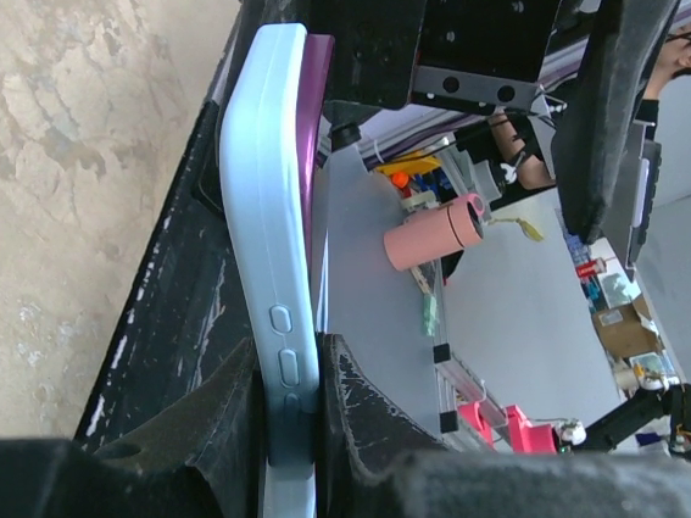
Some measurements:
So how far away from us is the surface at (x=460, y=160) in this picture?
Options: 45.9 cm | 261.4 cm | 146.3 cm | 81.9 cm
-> 146.3 cm
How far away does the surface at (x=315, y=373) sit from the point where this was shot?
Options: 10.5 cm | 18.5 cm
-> 10.5 cm
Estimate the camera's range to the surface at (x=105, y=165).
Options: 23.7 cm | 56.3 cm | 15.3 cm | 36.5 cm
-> 36.5 cm
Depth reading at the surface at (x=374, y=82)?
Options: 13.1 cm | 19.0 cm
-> 19.0 cm
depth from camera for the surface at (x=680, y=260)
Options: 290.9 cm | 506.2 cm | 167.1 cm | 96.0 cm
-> 290.9 cm
